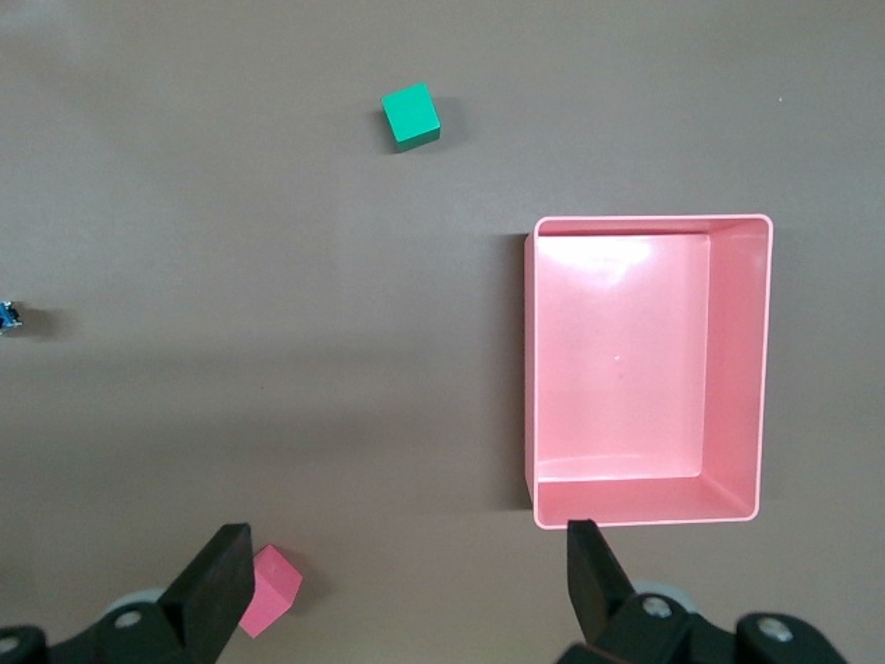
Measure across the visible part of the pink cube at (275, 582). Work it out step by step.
Real size ≈ 8.2 cm
Edges: (264, 628), (282, 554)
Size in the image = √((282 - 264)² + (628 - 554)²) = 76 px
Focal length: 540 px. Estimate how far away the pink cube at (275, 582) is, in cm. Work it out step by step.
Depth = focal length · real size / size in the image = 540 · 8.2 / 76 = 58.3 cm
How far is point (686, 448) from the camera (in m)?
0.657
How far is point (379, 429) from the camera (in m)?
0.642
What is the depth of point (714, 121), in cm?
61.1
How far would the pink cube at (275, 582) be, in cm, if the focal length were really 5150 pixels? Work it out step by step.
Depth = focal length · real size / size in the image = 5150 · 8.2 / 76 = 555.7 cm
